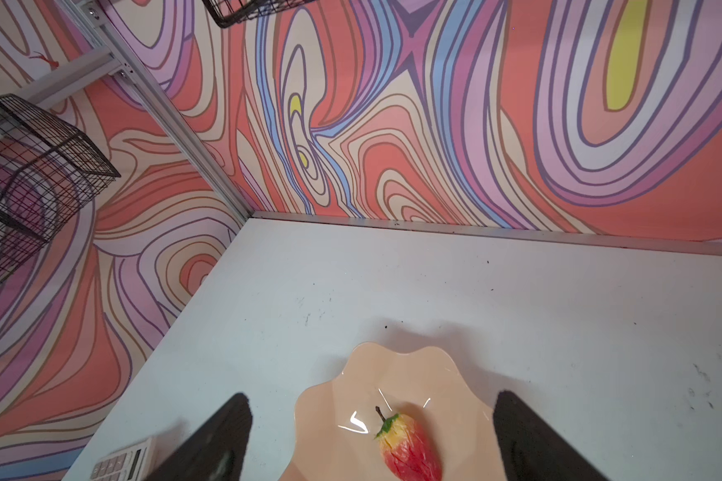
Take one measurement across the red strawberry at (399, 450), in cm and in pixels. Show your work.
Actual size ~ 5.3 cm
Edge pixels: (383, 459), (428, 436)
Size in pixels = sqrt((428 - 383)**2 + (459 - 436)**2) = 51 px
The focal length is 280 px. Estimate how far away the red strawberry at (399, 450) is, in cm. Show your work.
Distance from the camera = focal length * actual size / size in pixels = 280 * 5.3 / 51 = 29.1 cm
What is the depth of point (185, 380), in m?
0.489
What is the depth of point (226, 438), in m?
0.078
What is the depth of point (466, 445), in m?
0.298
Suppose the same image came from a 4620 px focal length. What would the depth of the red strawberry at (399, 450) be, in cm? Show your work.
Distance from the camera = focal length * actual size / size in pixels = 4620 * 5.3 / 51 = 480.1 cm
